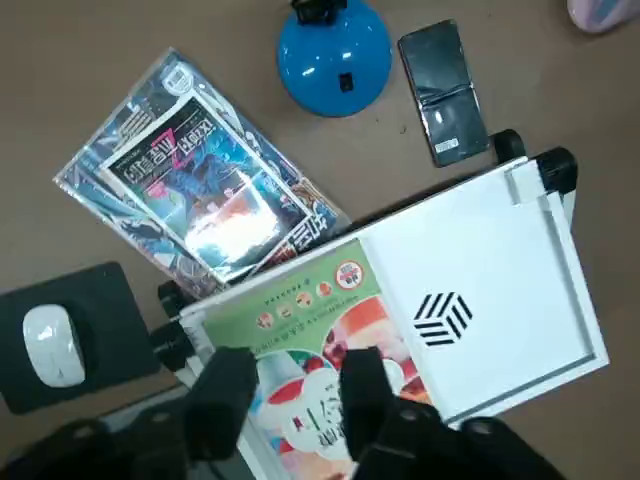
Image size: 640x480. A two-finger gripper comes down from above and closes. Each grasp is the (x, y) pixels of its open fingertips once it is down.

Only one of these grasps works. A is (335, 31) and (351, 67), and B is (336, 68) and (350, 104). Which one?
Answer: B

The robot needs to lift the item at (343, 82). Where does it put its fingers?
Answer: [[328, 90], [357, 83]]

